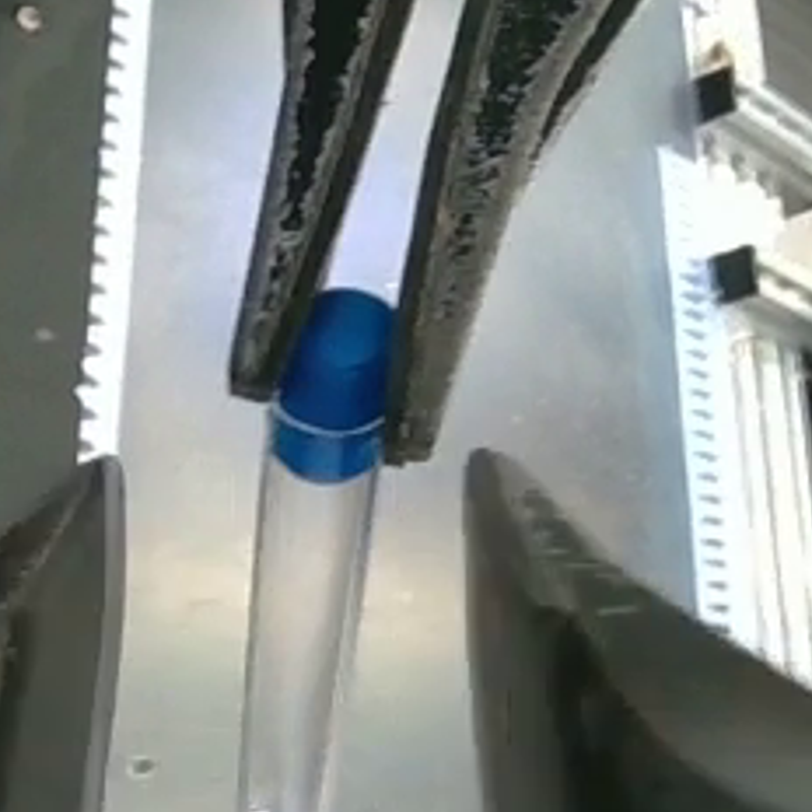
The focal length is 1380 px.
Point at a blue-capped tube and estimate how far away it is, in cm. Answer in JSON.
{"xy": [323, 439], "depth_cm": 13.3}
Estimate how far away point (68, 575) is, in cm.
10.4
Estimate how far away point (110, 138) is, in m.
0.482
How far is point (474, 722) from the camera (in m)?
0.090
